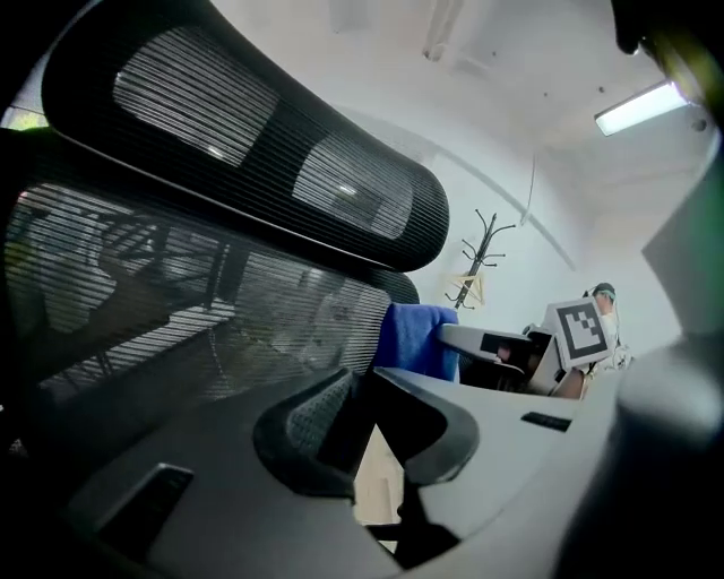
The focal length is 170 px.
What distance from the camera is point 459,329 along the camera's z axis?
0.176 meters

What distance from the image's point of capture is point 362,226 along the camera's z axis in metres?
0.160

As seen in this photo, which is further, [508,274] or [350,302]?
[508,274]

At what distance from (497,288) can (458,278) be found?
0.590 meters

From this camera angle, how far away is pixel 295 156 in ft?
0.369

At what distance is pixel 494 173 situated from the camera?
113.7 centimetres

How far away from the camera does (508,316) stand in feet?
4.422

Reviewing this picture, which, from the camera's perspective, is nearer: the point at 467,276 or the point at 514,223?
the point at 467,276

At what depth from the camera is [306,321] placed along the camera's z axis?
6.65 inches

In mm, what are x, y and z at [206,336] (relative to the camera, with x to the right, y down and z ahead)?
(-123, 41, 107)

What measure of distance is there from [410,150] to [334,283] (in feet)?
5.909

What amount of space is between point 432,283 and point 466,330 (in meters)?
1.239

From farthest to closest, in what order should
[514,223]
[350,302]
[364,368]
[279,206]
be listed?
[514,223], [364,368], [350,302], [279,206]

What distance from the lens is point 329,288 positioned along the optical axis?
0.178 meters

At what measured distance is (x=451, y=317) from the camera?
207 mm

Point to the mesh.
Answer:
[170,304]

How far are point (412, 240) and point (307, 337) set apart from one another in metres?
0.156

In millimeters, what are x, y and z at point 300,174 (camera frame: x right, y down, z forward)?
(-48, -89, 119)
